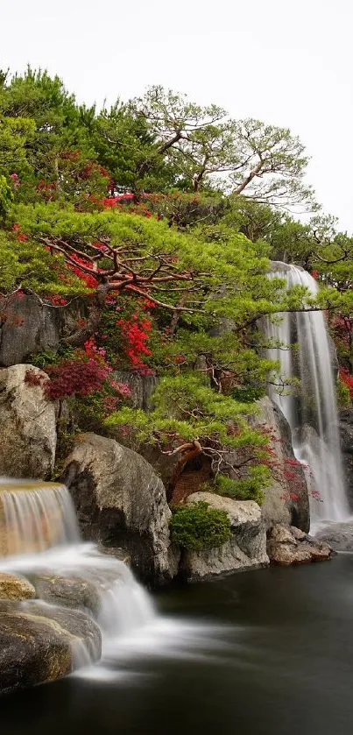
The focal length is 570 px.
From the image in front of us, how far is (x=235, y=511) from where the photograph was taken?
13180mm

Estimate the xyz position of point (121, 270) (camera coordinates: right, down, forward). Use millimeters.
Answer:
(-1377, -2427, 14344)

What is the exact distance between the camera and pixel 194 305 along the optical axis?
17891 mm

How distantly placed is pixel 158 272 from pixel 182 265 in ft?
5.77

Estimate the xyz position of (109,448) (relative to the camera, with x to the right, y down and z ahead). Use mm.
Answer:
(-1347, 1649, 11633)

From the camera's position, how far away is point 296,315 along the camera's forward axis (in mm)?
23859

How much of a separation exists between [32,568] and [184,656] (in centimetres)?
268

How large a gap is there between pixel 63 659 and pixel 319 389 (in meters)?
17.9

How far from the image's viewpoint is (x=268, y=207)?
1024 inches

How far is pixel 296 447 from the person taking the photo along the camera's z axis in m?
21.9

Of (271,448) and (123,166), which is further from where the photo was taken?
(123,166)

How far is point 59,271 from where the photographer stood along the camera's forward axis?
46.3 feet

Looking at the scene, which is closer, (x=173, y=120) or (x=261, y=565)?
(x=261, y=565)

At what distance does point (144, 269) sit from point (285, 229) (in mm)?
15544

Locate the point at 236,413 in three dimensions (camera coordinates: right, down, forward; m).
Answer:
(1.39, 1.05, 13.24)

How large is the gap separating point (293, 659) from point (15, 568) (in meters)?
4.43

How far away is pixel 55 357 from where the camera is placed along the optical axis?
13898 millimetres

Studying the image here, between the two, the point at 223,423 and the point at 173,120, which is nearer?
the point at 223,423

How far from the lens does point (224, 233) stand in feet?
48.6

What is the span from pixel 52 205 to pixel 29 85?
37.2 ft

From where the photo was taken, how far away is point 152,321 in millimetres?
18141

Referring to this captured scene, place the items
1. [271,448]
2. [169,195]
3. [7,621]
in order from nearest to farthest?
[7,621] → [271,448] → [169,195]

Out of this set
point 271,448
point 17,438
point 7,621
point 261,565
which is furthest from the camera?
point 271,448
